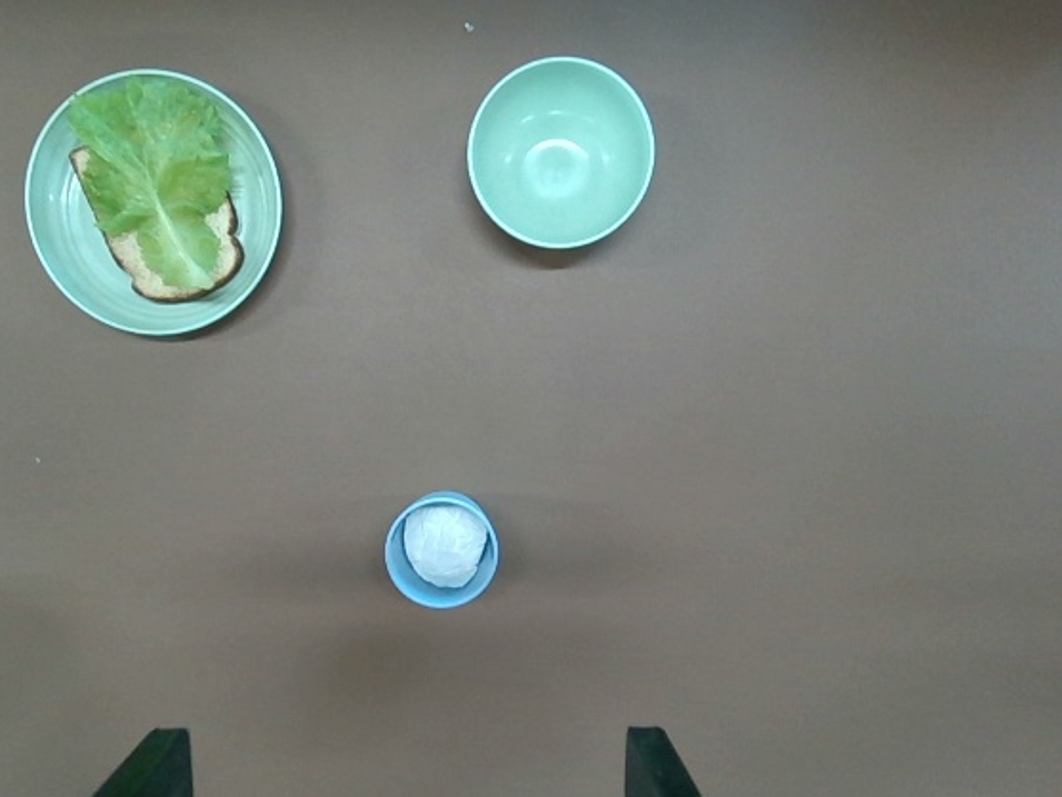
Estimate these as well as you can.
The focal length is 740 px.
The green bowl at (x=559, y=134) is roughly 5.3 inches across.
